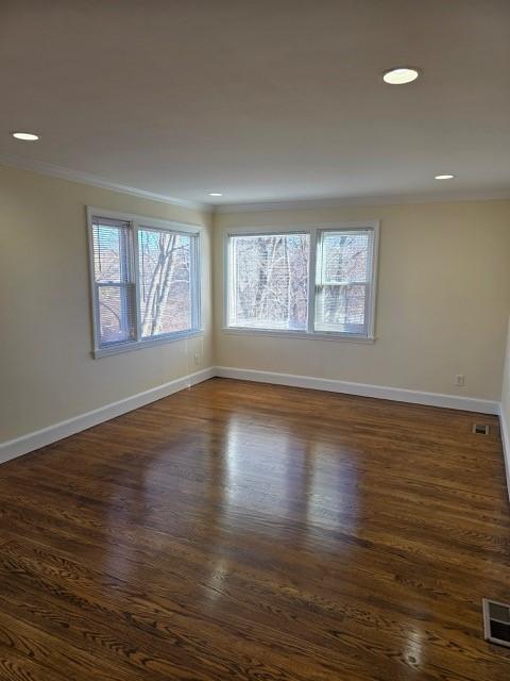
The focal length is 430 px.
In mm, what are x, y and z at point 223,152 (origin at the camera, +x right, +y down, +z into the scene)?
(-226, -1351, 3133)

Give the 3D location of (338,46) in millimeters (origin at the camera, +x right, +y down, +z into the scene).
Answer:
(310, -1093, 1618)

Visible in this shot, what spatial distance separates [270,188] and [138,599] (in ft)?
12.7

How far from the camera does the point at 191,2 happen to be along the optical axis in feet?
4.46

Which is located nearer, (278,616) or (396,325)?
(278,616)

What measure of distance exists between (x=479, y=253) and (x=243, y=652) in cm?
442

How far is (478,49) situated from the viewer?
1.64 m

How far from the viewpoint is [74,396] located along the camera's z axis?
4.16 m

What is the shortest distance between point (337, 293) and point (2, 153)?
376cm

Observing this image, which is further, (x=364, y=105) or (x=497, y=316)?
(x=497, y=316)

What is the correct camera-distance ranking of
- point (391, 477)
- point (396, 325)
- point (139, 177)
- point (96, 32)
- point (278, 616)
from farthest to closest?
point (396, 325)
point (139, 177)
point (391, 477)
point (278, 616)
point (96, 32)

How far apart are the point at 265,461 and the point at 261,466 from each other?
103 mm

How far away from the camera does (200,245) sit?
5.86m

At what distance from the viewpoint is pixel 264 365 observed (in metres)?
6.11

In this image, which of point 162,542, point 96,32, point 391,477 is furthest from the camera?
point 391,477

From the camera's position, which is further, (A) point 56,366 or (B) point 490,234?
(B) point 490,234

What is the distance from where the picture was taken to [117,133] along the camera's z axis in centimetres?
272

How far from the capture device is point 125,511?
9.33 feet

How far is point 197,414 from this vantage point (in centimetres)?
479

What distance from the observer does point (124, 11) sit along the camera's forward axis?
141 cm

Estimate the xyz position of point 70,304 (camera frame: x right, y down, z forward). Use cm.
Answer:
(-171, -33, 402)

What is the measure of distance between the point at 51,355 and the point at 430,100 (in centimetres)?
345

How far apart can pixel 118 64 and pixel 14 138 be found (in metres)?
1.55
